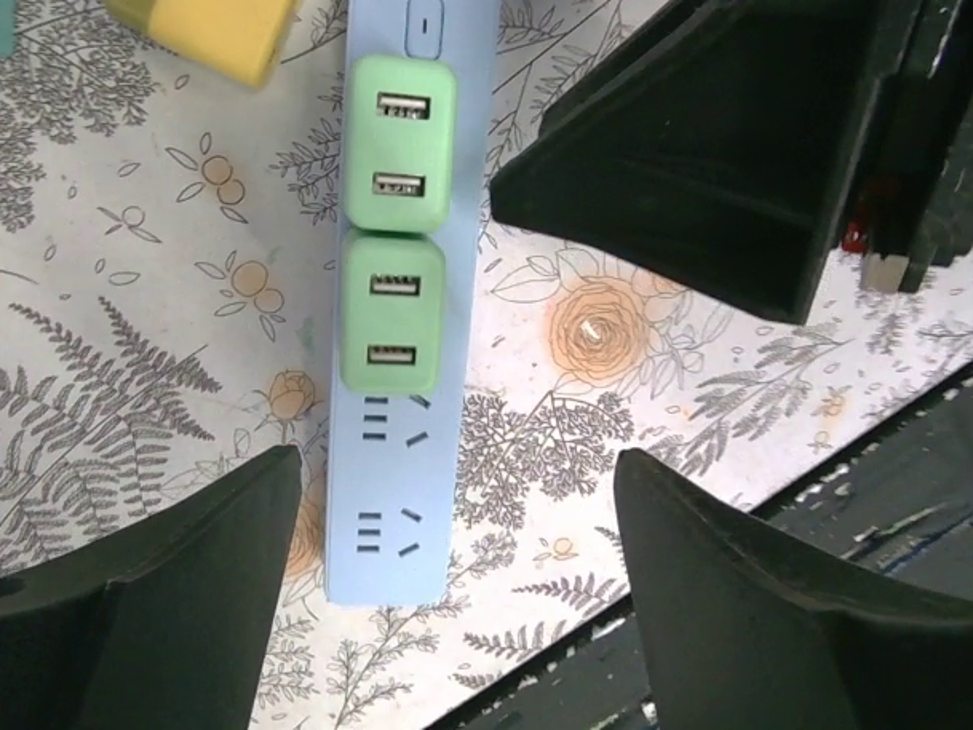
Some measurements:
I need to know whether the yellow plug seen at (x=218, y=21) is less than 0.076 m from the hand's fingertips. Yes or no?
No.
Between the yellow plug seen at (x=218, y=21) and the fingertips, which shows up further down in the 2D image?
In the 2D image, the fingertips appear further down.
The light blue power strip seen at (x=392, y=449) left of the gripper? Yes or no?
Yes.
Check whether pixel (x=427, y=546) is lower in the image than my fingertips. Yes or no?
Yes.
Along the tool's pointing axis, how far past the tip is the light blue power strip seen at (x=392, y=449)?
Close to 4.8 cm.
